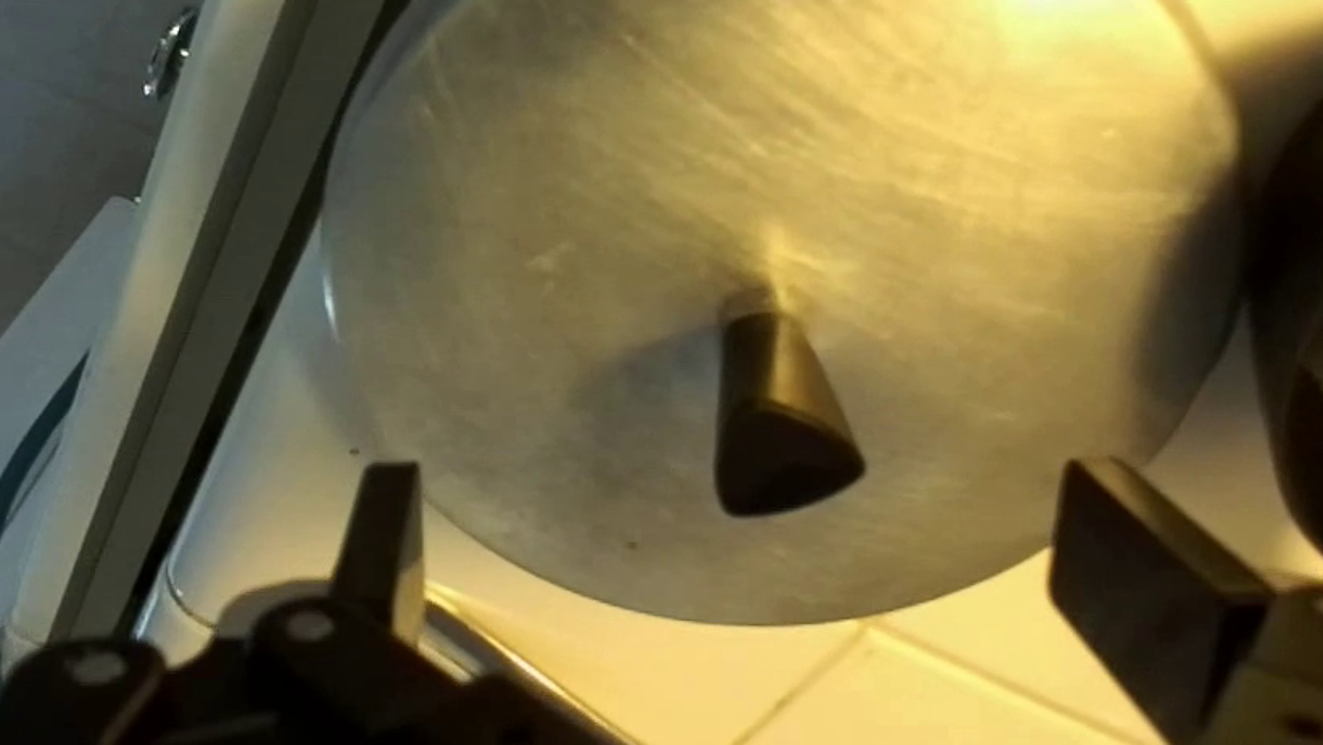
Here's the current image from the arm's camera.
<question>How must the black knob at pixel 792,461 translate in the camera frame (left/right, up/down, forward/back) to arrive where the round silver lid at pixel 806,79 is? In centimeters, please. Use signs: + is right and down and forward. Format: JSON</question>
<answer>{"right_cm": 0.3, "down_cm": -5.6, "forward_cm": 0.2}</answer>
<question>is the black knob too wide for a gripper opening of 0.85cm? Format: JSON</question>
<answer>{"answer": true}</answer>
